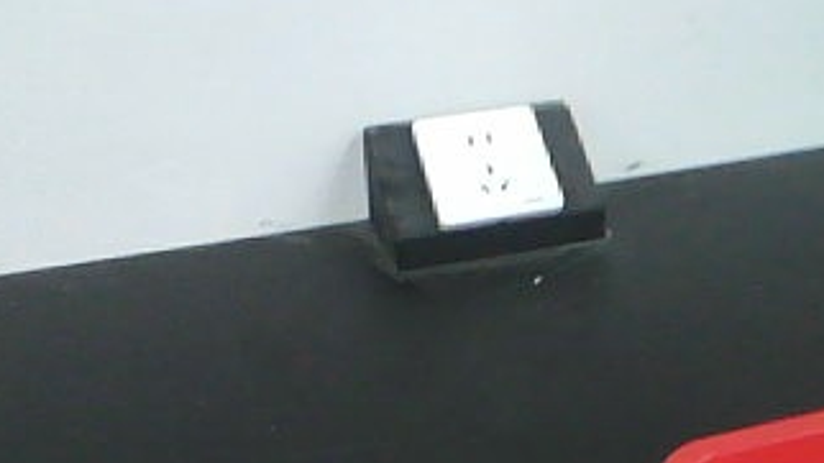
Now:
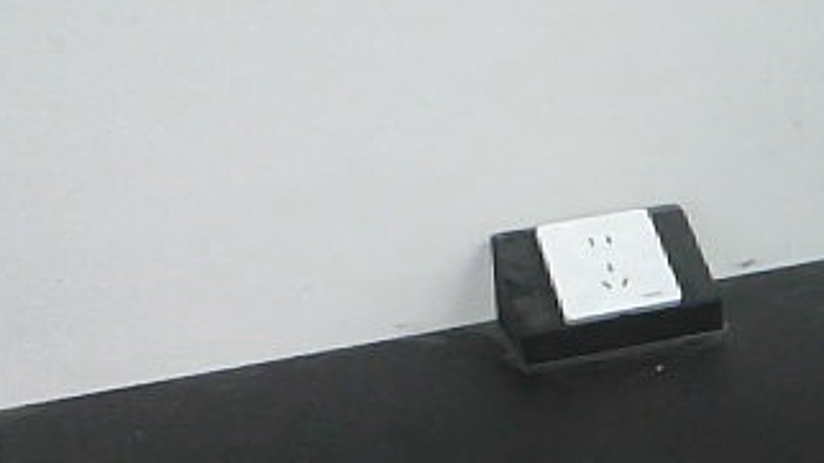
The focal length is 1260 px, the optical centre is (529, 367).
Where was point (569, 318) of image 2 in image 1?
[444, 223]
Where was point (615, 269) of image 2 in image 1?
[494, 171]
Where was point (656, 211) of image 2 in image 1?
[540, 107]
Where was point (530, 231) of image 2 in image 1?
[406, 125]
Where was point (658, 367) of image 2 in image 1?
[536, 278]
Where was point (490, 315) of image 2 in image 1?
[362, 214]
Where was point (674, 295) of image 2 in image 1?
[555, 201]
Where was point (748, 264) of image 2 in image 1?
[634, 167]
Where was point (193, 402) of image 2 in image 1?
[34, 302]
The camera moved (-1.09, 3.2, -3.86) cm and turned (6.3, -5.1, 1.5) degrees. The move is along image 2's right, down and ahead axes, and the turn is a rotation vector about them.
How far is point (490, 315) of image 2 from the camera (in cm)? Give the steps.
In image 1: (362, 214)
Lens distortion: small
Without the rotation = (362, 214) rotated by (-6.3, 5.1, -1.5) degrees = (474, 357)
Disparity in y = 357 - 315 = 42 px
Pixels from centre = 357 - 367 = -10 px
Depth = (focal length × move down - pixels from centre × move ahead) / disparity = (1260 × 3.2 - (-10) × (-3.86)) / 42 = (4032 - 38.6) / 42 = 3993.4 / 42 = 95.1 cm
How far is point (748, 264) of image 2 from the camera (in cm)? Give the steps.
In image 1: (634, 167)
Lens distortion: small
Without the rotation = (634, 167) rotated by (-6.3, 5.1, -1.5) degrees = (743, 302)
Disparity in y = 302 - 264 = 38 px
Pixels from centre = 302 - 367 = -65 px
Depth = (focal length × move down - pixels from centre × move ahead) / disparity = (1260 × 3.2 - (-65) × (-3.86)) / 38 = (4032 - 250.9) / 38 = 3781.1 / 38 = 99.5 cm
